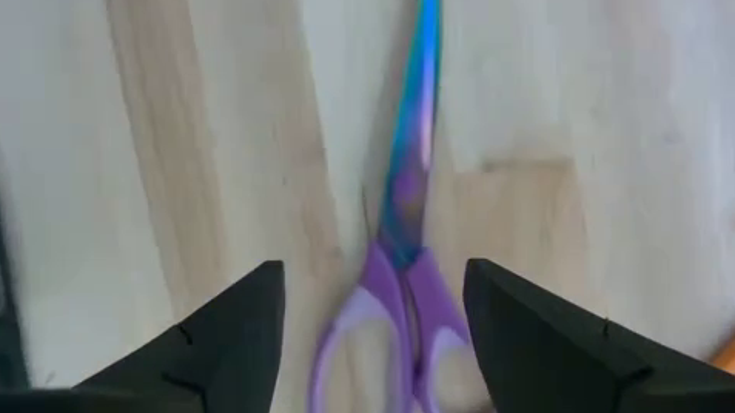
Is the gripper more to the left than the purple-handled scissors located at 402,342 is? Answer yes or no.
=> yes
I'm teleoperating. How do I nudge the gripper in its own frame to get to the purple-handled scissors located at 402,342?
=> right by 0.5 inches / down by 2.3 inches / forward by 2.4 inches
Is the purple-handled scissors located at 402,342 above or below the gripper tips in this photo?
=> below
